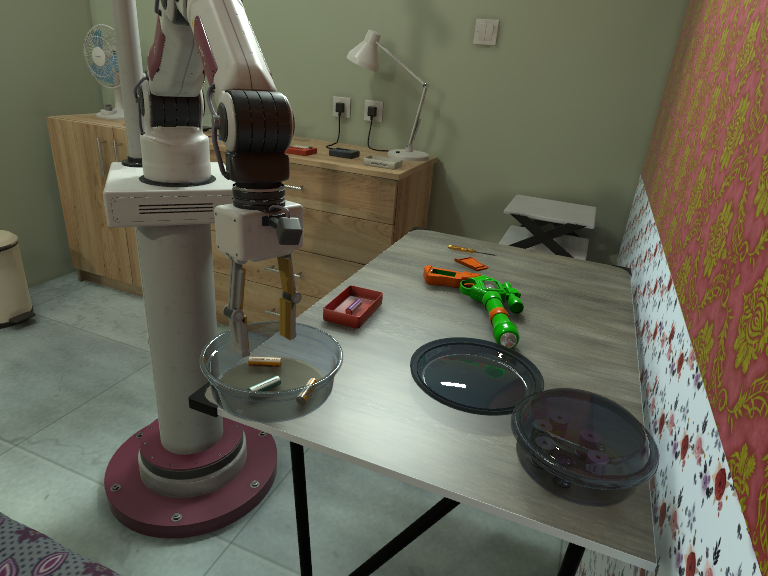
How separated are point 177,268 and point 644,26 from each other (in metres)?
1.672

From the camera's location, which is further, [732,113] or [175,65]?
[175,65]

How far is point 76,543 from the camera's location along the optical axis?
1.305 metres

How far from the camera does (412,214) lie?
204.0cm

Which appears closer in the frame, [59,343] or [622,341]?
[622,341]

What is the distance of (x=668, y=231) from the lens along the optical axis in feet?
3.422

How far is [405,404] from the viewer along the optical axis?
2.460ft

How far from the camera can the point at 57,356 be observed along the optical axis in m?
2.050

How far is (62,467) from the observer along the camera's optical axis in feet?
5.018

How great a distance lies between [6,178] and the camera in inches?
92.84

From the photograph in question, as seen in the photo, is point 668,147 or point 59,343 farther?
point 59,343

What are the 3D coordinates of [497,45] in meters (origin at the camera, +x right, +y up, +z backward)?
(0.421, 0.900, -1.920)

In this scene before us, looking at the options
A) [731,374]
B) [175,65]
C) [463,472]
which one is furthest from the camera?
[175,65]

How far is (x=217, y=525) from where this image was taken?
136.7 cm

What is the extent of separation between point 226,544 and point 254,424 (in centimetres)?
83.5

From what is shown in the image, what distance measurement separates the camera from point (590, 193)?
1.976m

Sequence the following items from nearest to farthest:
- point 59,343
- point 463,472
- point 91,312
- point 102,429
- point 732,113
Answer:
point 463,472 → point 732,113 → point 102,429 → point 59,343 → point 91,312

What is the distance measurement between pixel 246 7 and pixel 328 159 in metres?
0.900

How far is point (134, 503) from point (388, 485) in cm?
70.3

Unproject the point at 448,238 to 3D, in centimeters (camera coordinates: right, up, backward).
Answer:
(18.5, 14.2, -148.0)

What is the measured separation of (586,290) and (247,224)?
869 mm

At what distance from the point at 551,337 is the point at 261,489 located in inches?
37.19

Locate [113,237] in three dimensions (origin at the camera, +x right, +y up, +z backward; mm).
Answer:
(-1280, 239, -2447)
